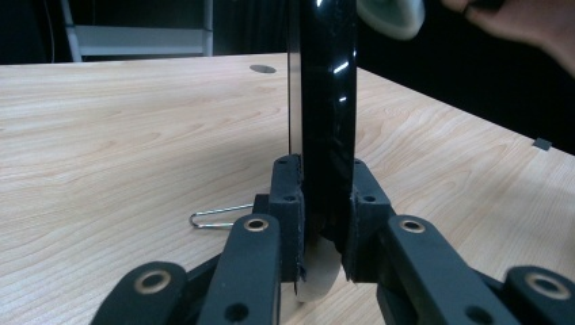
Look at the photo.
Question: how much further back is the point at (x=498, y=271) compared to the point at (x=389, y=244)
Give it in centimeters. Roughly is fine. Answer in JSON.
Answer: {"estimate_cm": 16}

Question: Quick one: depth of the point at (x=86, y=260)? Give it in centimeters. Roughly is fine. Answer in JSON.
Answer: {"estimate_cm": 17}

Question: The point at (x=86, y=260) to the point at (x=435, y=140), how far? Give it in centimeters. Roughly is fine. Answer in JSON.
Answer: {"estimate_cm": 42}

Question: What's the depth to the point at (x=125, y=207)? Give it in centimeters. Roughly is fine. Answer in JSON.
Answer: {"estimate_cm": 21}

